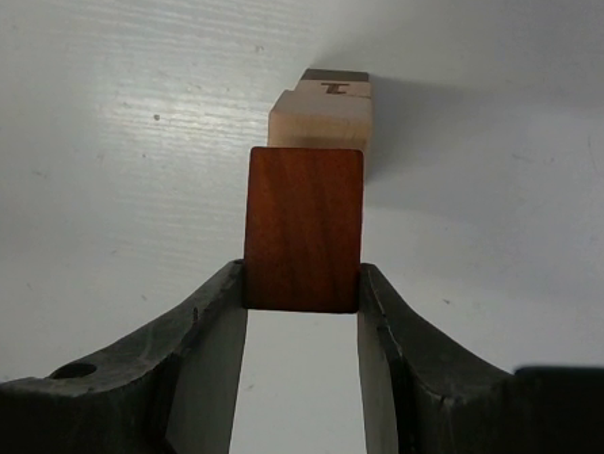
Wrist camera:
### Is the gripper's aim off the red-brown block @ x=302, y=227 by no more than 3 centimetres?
yes

